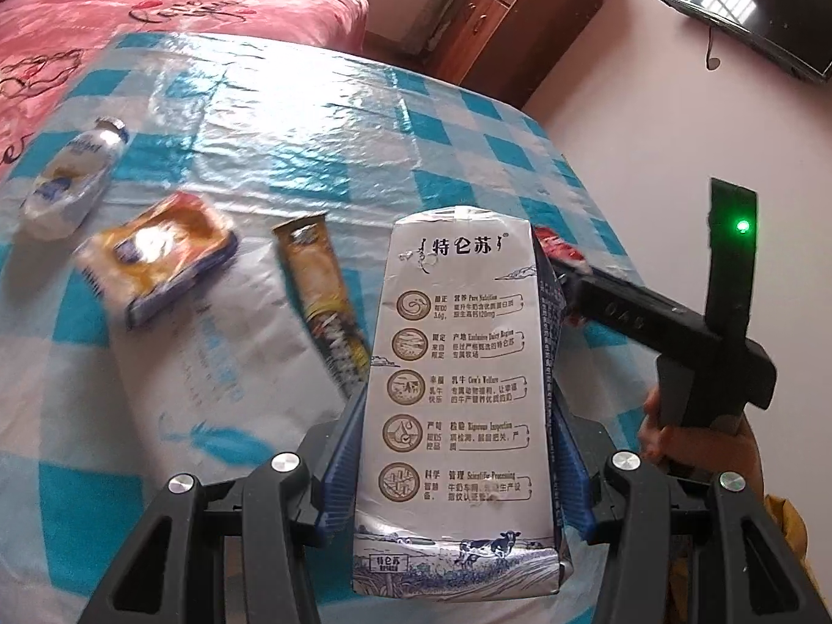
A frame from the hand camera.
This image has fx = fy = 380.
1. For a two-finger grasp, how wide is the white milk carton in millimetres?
52
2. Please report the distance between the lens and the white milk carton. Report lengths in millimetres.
84
